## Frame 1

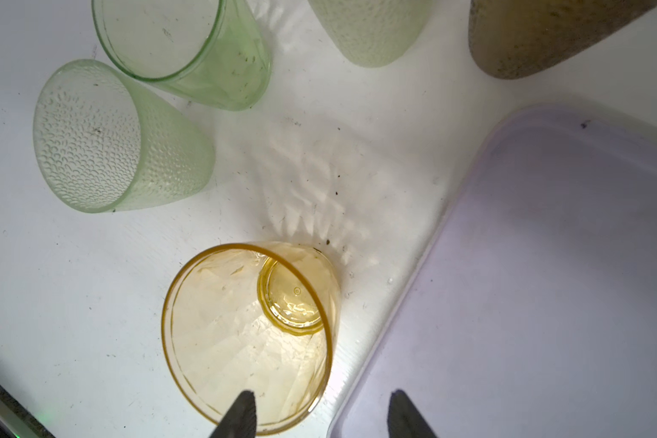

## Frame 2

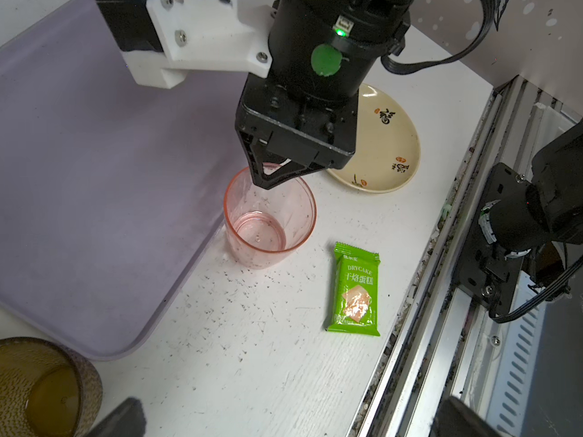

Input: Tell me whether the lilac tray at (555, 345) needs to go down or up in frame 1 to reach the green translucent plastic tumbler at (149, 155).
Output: Up
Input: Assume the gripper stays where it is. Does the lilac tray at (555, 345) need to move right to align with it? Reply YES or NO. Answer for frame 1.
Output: NO
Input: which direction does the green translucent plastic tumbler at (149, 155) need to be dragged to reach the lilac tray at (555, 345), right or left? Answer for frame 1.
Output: Right
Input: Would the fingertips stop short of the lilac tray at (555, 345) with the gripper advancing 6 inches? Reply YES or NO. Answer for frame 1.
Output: NO
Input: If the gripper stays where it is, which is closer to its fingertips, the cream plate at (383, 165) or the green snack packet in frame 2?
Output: The green snack packet
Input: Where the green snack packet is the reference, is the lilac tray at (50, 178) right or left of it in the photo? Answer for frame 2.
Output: Left
